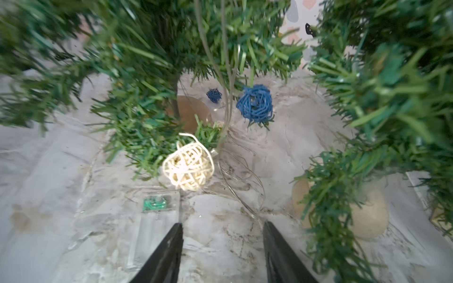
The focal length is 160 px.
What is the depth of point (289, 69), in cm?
14.3
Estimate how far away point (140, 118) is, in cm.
11.3
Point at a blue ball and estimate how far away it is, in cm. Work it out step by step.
Position in the image: (255, 104)
Endpoints: (252, 86), (256, 123)
Apparent size = √((256 − 252)² + (123 − 86)²) = 37 px
True size ≈ 2.9 cm
Depth = focal length × true size / apparent size = 160 × 2.9 / 37 = 12.5 cm
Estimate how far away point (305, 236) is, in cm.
20.8
